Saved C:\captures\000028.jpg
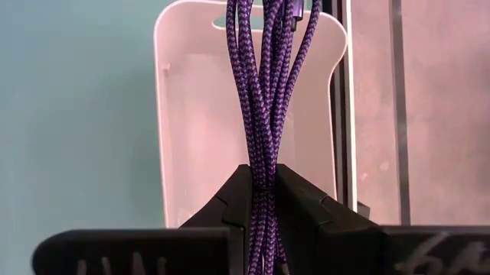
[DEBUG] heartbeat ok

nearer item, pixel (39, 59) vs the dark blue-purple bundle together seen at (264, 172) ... dark blue-purple bundle together seen at (264, 172)
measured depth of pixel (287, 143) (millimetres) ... 251
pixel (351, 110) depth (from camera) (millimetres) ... 257
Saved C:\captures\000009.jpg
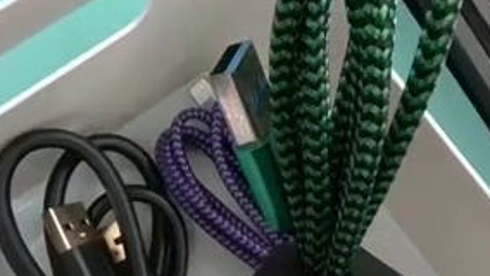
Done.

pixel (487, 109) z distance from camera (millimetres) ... 189
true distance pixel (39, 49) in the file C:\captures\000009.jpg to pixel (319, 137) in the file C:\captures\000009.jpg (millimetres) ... 146
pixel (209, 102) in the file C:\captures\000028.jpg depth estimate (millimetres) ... 234
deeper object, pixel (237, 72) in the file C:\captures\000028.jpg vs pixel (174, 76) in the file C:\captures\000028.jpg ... pixel (174, 76) in the file C:\captures\000028.jpg
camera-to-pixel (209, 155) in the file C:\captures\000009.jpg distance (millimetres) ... 181
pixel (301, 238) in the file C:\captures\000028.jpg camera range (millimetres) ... 68
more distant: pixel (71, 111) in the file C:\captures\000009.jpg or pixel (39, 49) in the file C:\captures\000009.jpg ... pixel (39, 49) in the file C:\captures\000009.jpg
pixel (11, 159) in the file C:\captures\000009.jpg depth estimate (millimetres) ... 154
